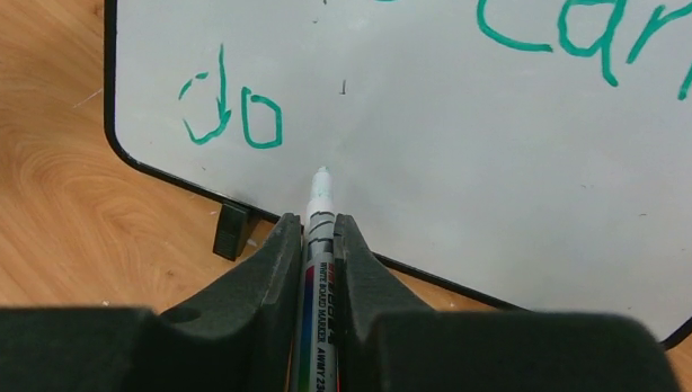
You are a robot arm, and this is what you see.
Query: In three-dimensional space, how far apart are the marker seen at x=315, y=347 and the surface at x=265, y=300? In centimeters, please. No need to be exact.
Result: 2
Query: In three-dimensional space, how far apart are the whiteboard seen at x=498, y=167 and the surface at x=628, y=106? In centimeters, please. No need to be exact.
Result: 6
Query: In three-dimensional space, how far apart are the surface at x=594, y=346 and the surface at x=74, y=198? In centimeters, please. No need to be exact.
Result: 29
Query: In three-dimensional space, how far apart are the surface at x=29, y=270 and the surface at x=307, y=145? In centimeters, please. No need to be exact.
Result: 16
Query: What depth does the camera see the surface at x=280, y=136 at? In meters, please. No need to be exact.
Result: 0.24
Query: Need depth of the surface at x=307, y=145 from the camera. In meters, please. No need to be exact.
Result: 0.24
